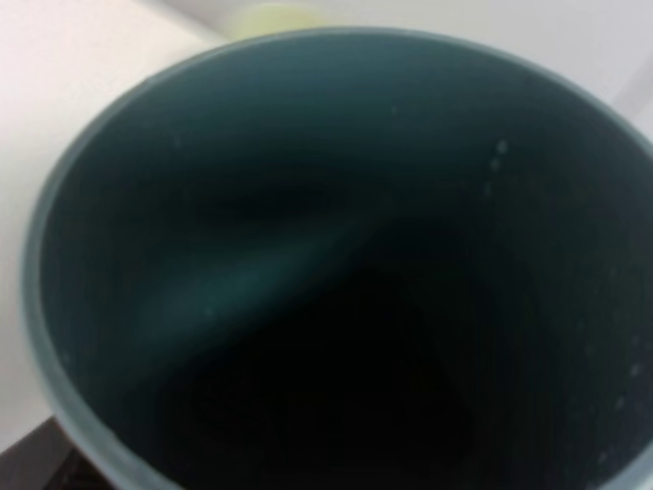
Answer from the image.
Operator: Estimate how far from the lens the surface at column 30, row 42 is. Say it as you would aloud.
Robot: forty-two centimetres
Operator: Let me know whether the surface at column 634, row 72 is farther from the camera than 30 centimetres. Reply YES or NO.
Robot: YES
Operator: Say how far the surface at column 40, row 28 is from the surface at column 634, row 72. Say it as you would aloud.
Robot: forty centimetres
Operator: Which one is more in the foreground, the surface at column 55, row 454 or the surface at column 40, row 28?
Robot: the surface at column 55, row 454
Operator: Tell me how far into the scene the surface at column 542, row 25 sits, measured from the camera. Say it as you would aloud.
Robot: forty-two centimetres
